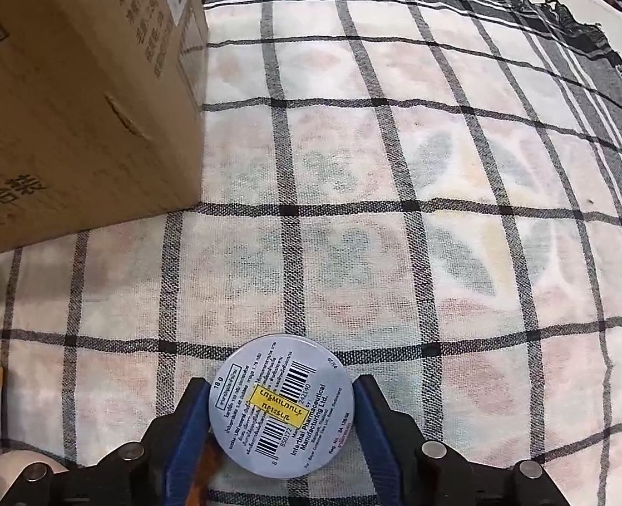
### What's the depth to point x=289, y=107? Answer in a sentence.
The depth of point x=289, y=107 is 16.3 centimetres.

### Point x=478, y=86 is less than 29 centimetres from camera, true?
Yes

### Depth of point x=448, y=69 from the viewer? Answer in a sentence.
The distance from the camera to point x=448, y=69 comes out to 17.7 centimetres.

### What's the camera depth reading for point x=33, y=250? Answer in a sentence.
Measured from the camera, point x=33, y=250 is 13.9 centimetres away.

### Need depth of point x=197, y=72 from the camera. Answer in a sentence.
Point x=197, y=72 lies at roughly 15.1 centimetres from the camera.

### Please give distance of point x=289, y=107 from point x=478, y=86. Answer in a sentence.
Going straight from point x=289, y=107 to point x=478, y=86 covers 11.7 centimetres.

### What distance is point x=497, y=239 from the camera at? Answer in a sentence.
Relative to the camera, point x=497, y=239 sits at a depth of 14.1 centimetres.

